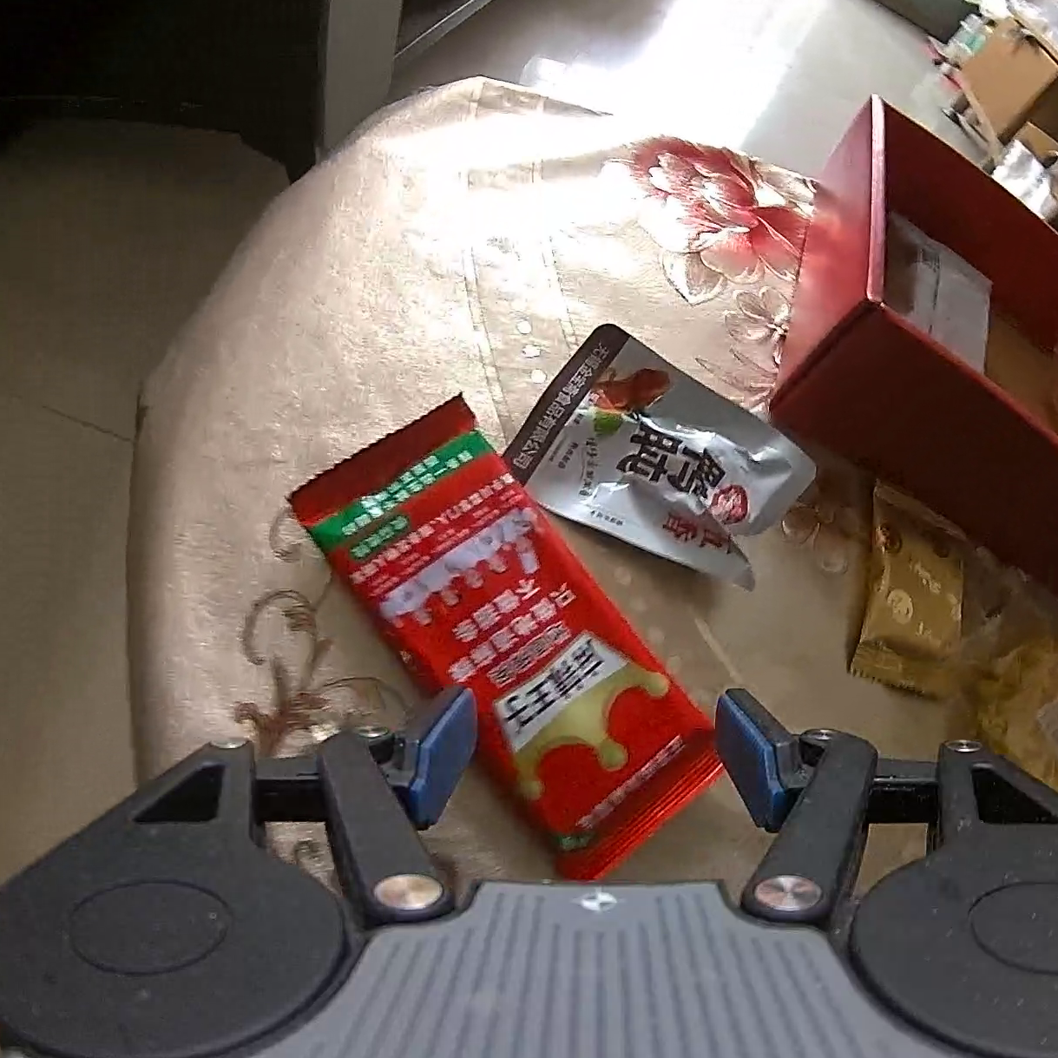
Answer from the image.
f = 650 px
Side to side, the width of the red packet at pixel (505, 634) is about 5 cm.
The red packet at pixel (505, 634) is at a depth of 16 cm.
